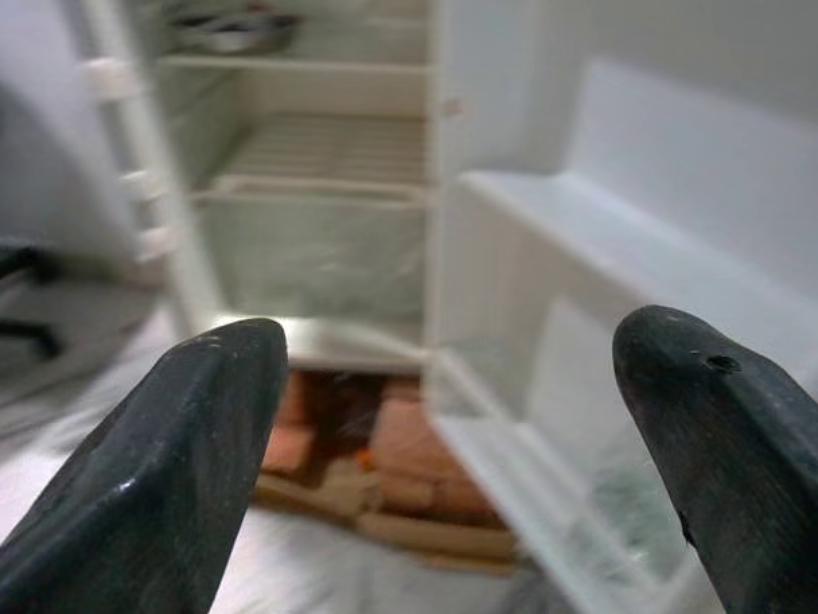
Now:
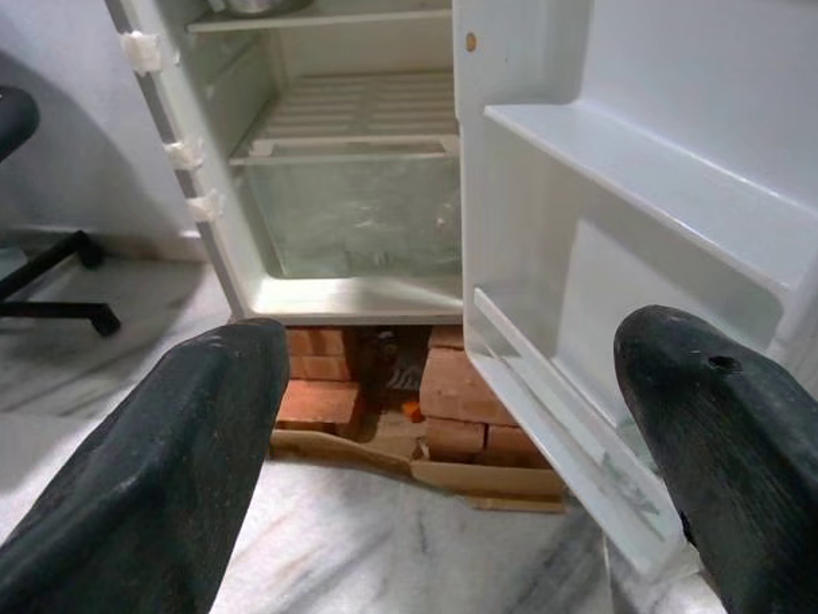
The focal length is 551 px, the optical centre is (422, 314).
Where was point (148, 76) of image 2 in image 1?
[113, 104]
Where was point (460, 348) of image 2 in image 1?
[415, 400]
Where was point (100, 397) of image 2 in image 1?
[34, 425]
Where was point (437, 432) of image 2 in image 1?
[388, 485]
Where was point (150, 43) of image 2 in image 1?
[118, 71]
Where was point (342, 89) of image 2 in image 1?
[315, 130]
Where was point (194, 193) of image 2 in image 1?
[155, 222]
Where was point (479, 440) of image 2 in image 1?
[430, 497]
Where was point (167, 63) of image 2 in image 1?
[136, 93]
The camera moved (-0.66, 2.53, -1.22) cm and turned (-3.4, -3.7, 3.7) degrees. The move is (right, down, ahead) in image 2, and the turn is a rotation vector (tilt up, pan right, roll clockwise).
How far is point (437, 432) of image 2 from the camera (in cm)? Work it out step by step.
In image 1: (388, 485)
Lens distortion: small
Corrected for the turn = (388, 485) rotated by (3.4, 3.7, -3.7) degrees = (434, 450)
Disparity in y = 450 − 432 = 18 px
Pixels from centre = 450 − 314 = 136 px
Depth = (focal length × move down − pixels from centre × move ahead) ÷ disparity = (551 × 2.53 − 136 × (-1.22)) ÷ 18 = (1394.03 − (-165.92)) ÷ 18 = 1559.95 ÷ 18 = 86.7 cm
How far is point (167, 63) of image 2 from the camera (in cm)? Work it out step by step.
In image 1: (136, 93)
Lens distortion: small
Corrected for the turn = (136, 93) rotated by (3.4, 3.7, -3.7) degrees = (159, 80)
Disparity in y = 80 − 63 = 17 px
Pixels from centre = 80 − 314 = -234 px
Depth = (focal length × move down − pixels from centre × move ahead) ÷ disparity = (551 × 2.53 − (-234) × (-1.22)) ÷ 17 = (1394.03 − 285.48) ÷ 17 = 1108.55 ÷ 17 = 65.2 cm
